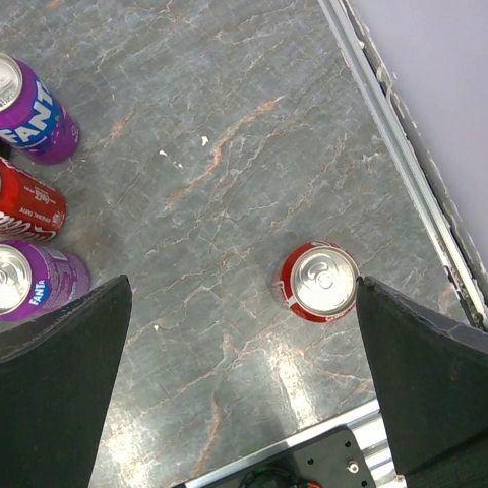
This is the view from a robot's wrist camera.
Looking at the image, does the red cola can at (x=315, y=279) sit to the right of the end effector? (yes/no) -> yes
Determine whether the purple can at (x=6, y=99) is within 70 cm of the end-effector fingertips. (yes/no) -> yes
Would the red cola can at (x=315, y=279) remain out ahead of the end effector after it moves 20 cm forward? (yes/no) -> no
